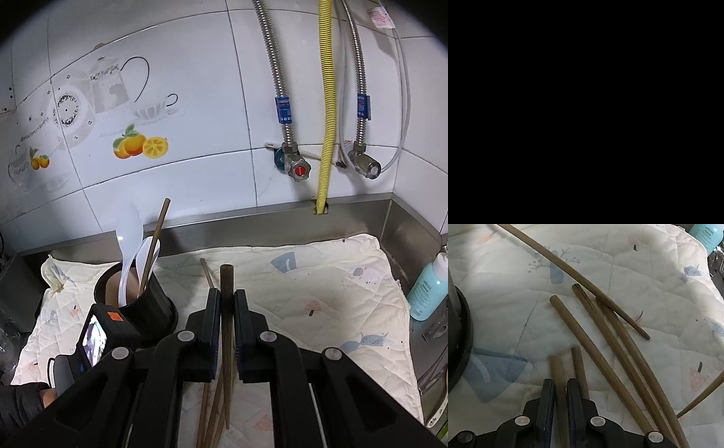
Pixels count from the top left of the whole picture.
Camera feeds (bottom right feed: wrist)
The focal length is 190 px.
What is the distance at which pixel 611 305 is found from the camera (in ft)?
0.561

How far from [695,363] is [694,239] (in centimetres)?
26.0

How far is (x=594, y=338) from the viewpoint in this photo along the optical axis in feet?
0.501

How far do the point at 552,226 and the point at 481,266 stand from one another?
0.108m

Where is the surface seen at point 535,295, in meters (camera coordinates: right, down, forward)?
(-0.043, -0.034, 0.154)

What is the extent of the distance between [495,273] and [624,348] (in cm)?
13.2

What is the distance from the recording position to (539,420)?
0.081 metres

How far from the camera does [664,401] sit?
0.142m

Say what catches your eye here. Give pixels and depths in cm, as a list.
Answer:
- white quilted cloth (499,260): 15.9 cm

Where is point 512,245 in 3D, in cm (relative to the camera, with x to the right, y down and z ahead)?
(-7.6, -9.7, 17.2)

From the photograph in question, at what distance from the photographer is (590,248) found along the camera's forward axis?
206 millimetres

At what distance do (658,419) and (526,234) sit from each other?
0.229 meters

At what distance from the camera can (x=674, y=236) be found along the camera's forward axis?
0.300 m

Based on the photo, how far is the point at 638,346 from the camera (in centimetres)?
16.3

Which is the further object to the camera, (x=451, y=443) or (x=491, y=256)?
(x=491, y=256)

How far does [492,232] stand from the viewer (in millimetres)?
171

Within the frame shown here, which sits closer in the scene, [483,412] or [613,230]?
[483,412]

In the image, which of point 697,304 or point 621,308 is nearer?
point 621,308
